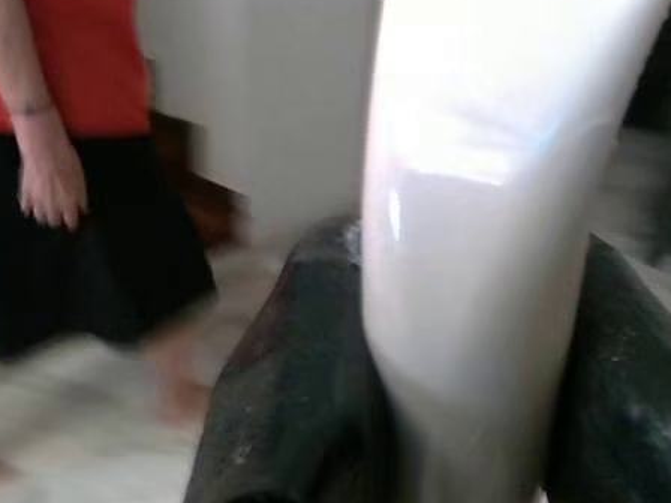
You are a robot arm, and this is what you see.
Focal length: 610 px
Question: Could you figure out which of point (x=472, y=220) and point (x=107, y=47) is farther away?
Answer: point (x=107, y=47)

Question: Report the depth value at point (x=20, y=90). (in centimetres)
Answer: 82.7 cm

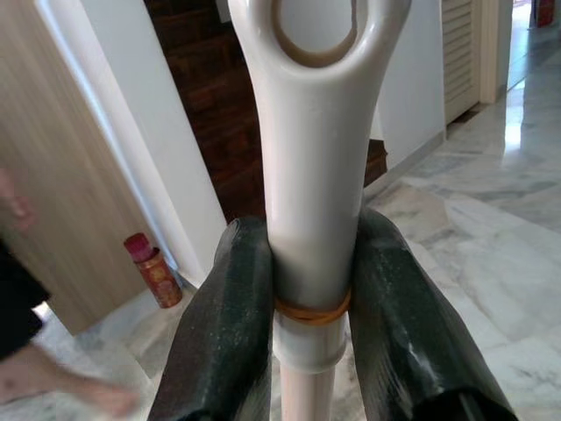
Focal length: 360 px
Question: Could you figure out which of point (x=130, y=89) and point (x=351, y=234) is farther away?
Answer: point (x=130, y=89)

Question: Report the depth value at point (x=167, y=124). (in centimetres)
Answer: 96.6 cm

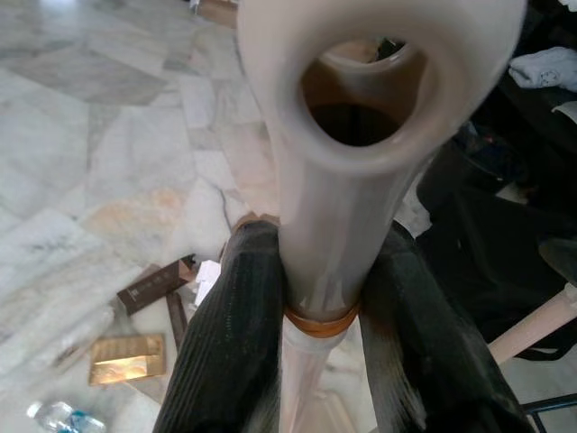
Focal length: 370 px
Question: Could you figure out which of point (x=463, y=19) and point (x=119, y=197) is farther away?
Answer: point (x=119, y=197)

Question: Report the depth value at point (x=92, y=346). (in centimetres)
Answer: 75.4 cm

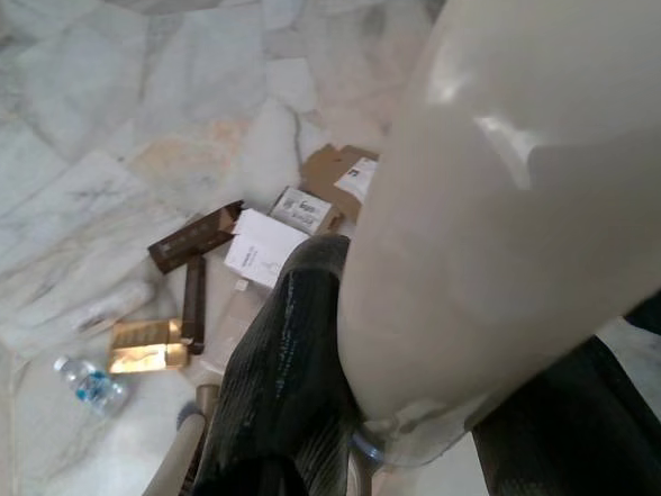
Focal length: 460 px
Question: Could you figure out which of point (x=117, y=448) and point (x=304, y=83) is farther away?
Answer: point (x=304, y=83)

Question: Report the depth value at point (x=2, y=439). (in centimetres)
Answer: 74.2 cm

